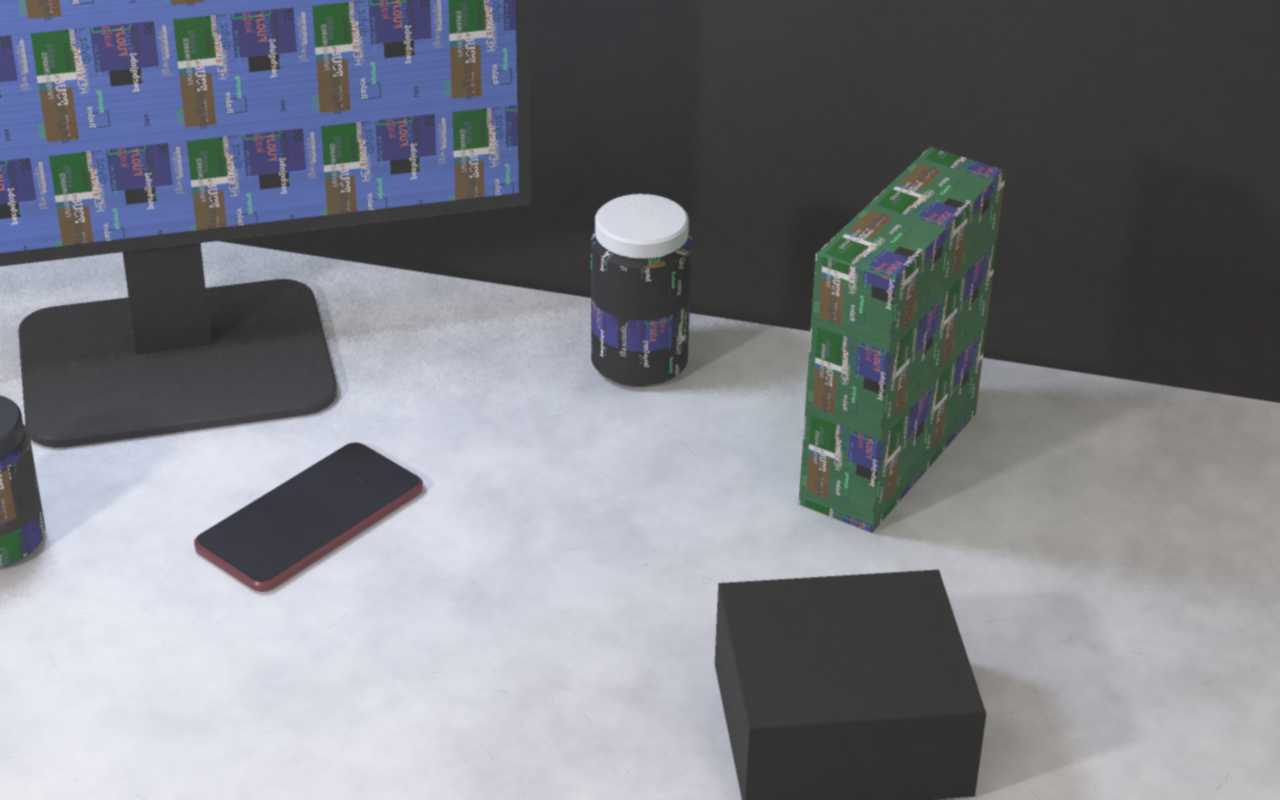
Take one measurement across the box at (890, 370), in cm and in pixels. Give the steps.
Physical size ≈ 25.2 cm
Endpoints: (871, 532), (917, 159)
Size in pixels = √((917 - 871)² + (532 - 159)²) = 376 px
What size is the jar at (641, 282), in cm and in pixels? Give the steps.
Physical size ≈ 13.9 cm
Endpoints: (641, 194), (641, 386)
Size in pixels = 386 - 194 = 192 px
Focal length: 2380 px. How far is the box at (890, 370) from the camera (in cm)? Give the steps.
Depth = focal length × physical size / size in pixels = 2380 × 25.2 / 376 = 159.5 cm
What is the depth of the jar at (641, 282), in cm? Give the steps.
Depth = focal length × physical size / size in pixels = 2380 × 13.9 / 192 = 172.3 cm
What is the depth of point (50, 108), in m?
1.60
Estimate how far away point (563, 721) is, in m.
1.45
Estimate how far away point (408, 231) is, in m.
2.01
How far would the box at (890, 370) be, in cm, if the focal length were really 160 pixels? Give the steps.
Depth = focal length × physical size / size in pixels = 160 × 25.2 / 376 = 10.7 cm
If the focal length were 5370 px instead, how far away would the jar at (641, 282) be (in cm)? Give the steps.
Depth = focal length × physical size / size in pixels = 5370 × 13.9 / 192 = 388.8 cm
